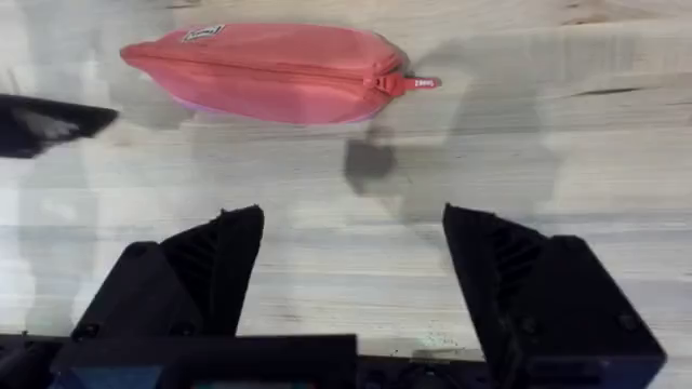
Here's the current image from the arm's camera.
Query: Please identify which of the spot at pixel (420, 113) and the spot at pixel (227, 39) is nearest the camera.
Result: the spot at pixel (227, 39)
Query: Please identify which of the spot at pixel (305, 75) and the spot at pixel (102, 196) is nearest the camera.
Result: the spot at pixel (305, 75)
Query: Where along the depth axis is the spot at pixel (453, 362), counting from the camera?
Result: 42.5 centimetres
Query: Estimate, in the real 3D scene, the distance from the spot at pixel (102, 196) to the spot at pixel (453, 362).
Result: 43.6 centimetres
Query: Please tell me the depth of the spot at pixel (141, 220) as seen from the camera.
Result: 45.4 centimetres
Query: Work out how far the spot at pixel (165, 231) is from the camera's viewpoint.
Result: 45.2 centimetres
